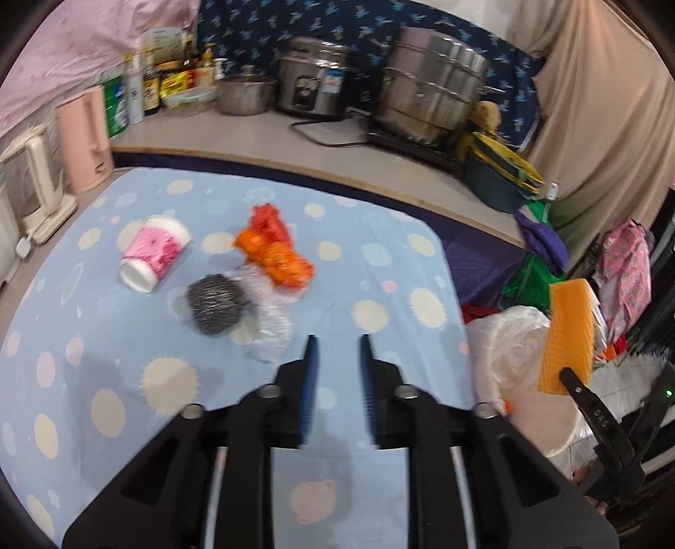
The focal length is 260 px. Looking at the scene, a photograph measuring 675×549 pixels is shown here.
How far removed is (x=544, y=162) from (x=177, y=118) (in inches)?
51.31

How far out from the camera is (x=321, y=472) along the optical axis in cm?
18.5

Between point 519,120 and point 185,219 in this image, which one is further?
point 519,120

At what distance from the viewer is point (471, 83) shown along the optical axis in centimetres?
46.3

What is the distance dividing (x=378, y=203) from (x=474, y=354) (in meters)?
0.33

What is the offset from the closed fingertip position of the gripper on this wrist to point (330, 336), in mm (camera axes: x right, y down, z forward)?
(-9, 35, 153)

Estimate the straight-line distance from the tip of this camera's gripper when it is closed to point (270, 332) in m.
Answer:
0.15

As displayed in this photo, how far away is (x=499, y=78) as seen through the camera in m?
0.63

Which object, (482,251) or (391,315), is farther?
(482,251)

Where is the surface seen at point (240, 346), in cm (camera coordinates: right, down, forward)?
(-10.1, 7.5, 24.8)

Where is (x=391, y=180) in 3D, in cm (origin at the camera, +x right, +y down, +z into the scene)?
(11.1, -19.5, 51.0)

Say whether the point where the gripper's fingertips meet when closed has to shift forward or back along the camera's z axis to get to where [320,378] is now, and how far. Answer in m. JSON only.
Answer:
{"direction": "forward", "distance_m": 0.118}

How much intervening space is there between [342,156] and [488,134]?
522mm

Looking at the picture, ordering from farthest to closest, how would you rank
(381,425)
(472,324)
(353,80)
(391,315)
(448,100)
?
1. (353,80)
2. (448,100)
3. (472,324)
4. (391,315)
5. (381,425)

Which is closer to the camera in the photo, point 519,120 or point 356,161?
point 356,161

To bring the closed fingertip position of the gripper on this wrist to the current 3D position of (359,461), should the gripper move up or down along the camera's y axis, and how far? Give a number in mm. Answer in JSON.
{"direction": "down", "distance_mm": 143}

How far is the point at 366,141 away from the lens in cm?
64.0

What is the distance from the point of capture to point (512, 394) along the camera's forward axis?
0.41 meters

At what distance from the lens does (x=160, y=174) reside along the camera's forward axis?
406 millimetres

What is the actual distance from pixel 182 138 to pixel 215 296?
0.50 metres

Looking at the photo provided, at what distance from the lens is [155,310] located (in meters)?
0.24

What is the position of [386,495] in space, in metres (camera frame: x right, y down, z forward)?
(0.046, 0.211, 0.178)

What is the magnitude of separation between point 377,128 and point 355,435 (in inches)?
27.03

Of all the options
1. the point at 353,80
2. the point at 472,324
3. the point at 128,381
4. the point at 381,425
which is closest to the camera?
the point at 381,425

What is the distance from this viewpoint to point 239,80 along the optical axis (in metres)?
0.55

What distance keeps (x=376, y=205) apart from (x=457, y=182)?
0.31 metres

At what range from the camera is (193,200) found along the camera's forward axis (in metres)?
0.37
